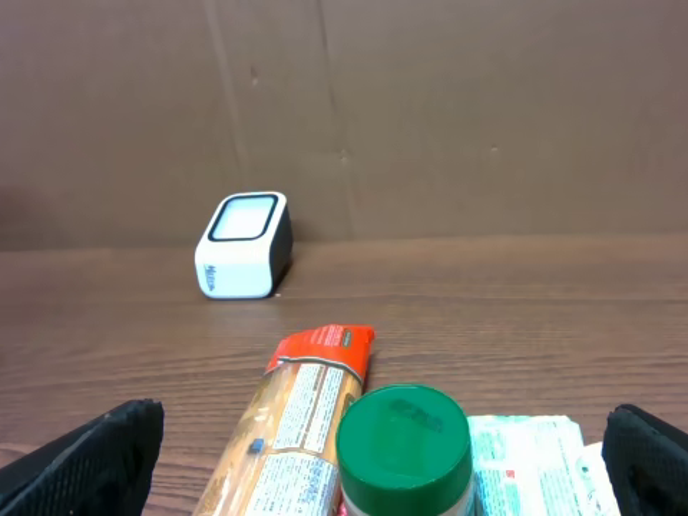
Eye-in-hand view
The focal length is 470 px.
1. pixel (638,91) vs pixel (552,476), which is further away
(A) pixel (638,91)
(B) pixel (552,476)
(A) pixel (638,91)
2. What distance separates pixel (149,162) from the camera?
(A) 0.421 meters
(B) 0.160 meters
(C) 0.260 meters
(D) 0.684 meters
(D) 0.684 meters
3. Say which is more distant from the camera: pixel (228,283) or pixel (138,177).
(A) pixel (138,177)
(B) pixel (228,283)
(A) pixel (138,177)
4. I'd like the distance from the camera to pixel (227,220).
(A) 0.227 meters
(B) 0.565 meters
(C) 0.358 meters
(B) 0.565 meters
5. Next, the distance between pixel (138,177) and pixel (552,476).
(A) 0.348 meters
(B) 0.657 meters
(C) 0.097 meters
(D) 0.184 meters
(B) 0.657 meters
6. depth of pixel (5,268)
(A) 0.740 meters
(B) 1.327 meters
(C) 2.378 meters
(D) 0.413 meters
(A) 0.740 meters
